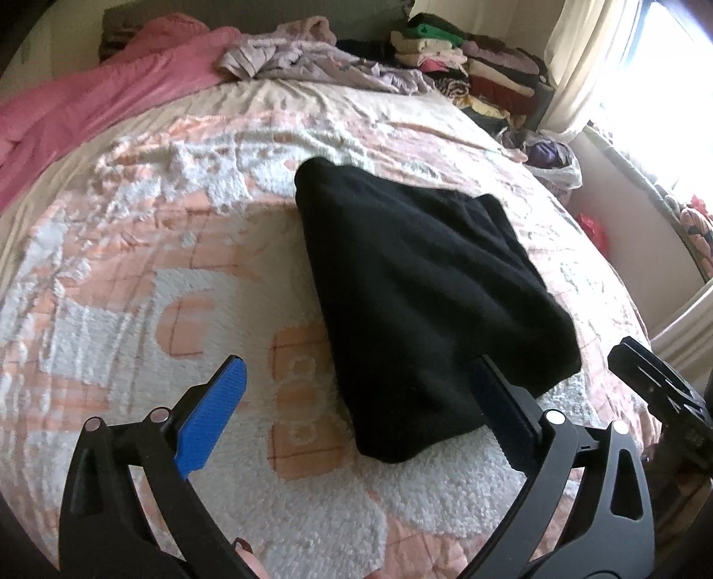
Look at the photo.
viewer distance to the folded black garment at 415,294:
15.9 centimeters.
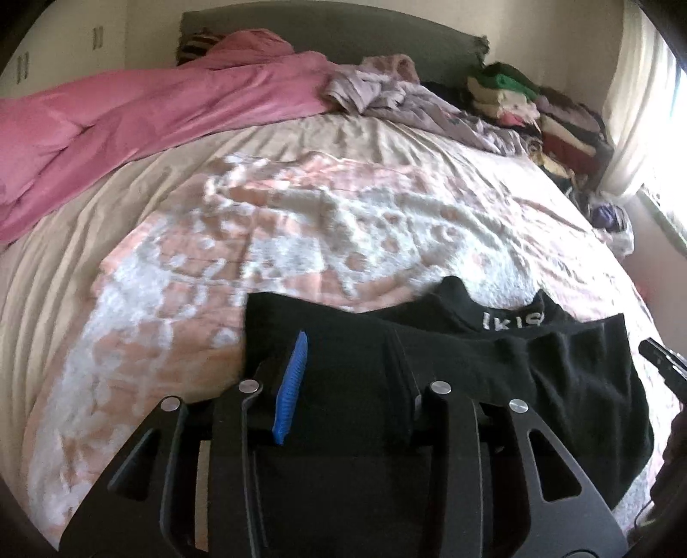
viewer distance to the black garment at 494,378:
15.2 centimeters.
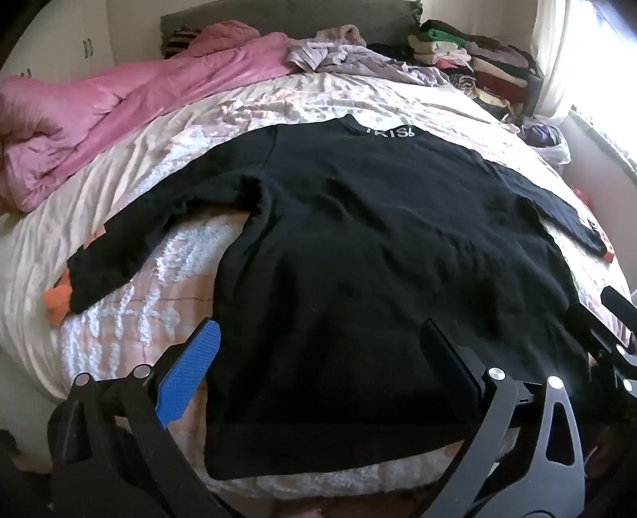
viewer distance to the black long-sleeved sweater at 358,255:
20.3 centimeters.
